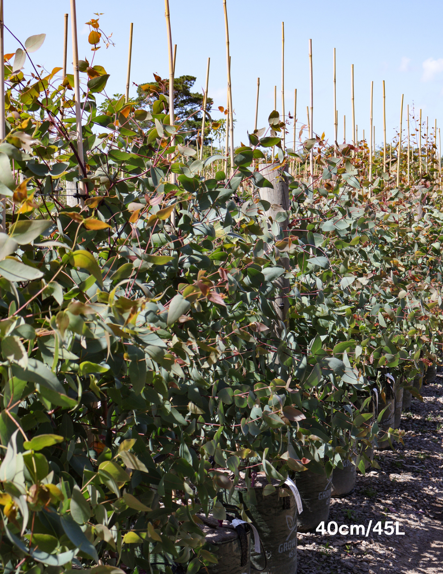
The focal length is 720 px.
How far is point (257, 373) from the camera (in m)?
2.574
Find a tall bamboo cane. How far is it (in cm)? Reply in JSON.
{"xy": [310, 110], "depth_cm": 398.7}
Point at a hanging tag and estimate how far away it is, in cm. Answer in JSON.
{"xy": [295, 494], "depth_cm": 280.5}
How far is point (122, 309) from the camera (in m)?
1.801
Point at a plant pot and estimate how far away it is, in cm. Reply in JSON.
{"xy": [313, 499], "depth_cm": 365.1}
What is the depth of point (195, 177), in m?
2.316
